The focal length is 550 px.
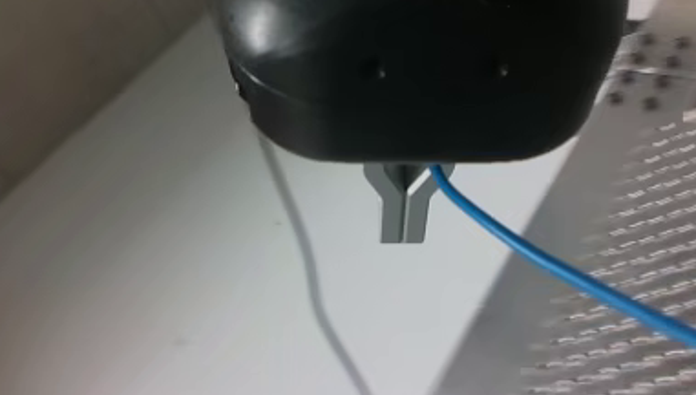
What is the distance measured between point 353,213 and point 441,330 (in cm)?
43.6

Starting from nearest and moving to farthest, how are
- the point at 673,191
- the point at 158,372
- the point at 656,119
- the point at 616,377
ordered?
the point at 616,377, the point at 673,191, the point at 656,119, the point at 158,372

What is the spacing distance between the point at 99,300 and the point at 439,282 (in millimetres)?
959

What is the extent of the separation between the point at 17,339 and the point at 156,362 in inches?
19.87

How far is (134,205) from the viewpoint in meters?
1.788

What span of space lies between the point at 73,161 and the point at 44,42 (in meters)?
0.427

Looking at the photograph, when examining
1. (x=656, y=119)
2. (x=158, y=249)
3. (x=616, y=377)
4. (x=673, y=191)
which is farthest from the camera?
(x=158, y=249)

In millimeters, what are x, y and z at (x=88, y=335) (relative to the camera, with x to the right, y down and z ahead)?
(-682, 364, 1471)

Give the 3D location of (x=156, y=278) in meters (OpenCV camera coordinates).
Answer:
(-0.527, 0.224, 1.534)

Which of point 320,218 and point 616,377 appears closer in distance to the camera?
point 616,377

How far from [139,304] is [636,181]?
4.405 feet

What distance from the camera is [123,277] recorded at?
5.184ft

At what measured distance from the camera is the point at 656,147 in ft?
1.475

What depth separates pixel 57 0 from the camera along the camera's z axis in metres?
2.009

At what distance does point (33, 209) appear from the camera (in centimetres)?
196.4

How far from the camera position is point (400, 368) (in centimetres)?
109.6

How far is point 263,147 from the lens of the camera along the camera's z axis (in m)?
1.770

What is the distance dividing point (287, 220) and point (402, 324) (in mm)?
493

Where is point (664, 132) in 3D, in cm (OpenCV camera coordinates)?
(26.2, -5.4, 45.8)

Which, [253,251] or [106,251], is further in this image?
[106,251]

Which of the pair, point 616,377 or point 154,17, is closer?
point 616,377

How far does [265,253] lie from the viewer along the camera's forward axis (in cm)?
145.7

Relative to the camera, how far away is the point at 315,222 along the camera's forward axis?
1.470 meters
